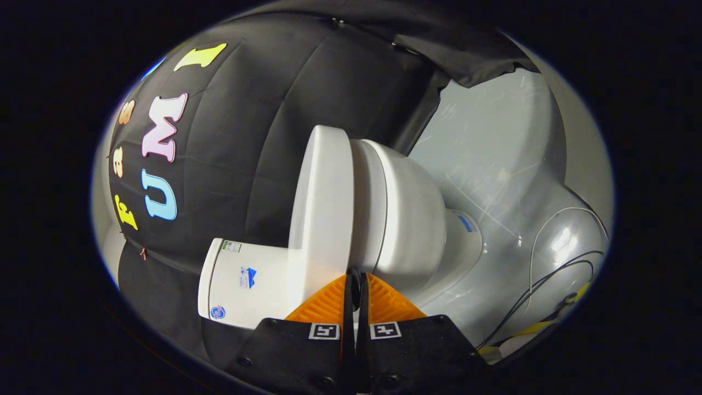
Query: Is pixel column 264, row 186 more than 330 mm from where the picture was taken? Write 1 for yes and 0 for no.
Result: 1
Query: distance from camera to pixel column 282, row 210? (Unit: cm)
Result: ~84.8 cm
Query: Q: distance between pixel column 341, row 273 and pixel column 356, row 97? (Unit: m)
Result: ~0.824 m
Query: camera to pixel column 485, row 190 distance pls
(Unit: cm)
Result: ~56.6 cm
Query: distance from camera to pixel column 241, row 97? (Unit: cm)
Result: ~48.0 cm
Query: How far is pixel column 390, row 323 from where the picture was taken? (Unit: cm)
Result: ~6.9 cm
